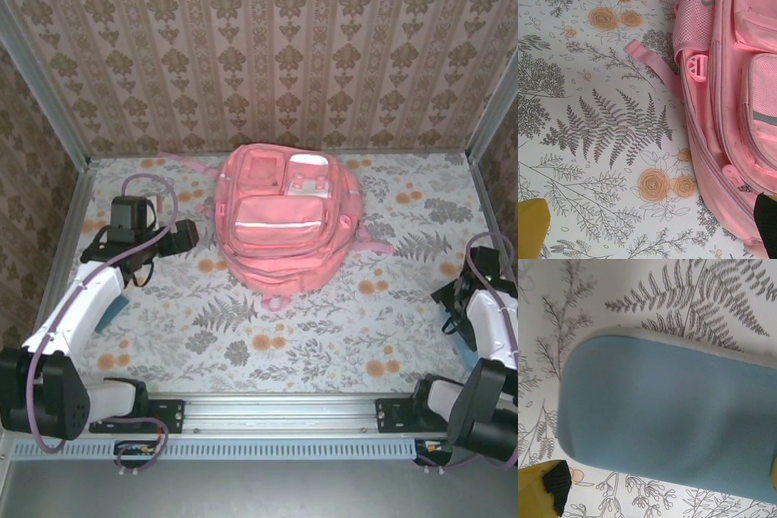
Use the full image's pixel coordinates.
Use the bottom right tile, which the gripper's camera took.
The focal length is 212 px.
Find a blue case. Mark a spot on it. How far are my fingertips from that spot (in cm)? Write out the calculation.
Where the fingertips would meet: pixel (670, 468), depth ≈ 9.3 cm
Blue case: pixel (676, 415), depth ≈ 11.8 cm
Ahead = object depth - fingertip depth = 11.8 - 9.3 = 2.5 cm
Right of the fingertips ≈ 0.4 cm
Down from the fingertips ≈ -2.0 cm
Straight-line distance = √(ahead² + right² + down²) = √(2.5² + 0.4² + (-2.0)²) = 3.2 cm
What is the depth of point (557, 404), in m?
0.141
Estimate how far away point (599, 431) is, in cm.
12.5
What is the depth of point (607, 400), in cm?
12.2
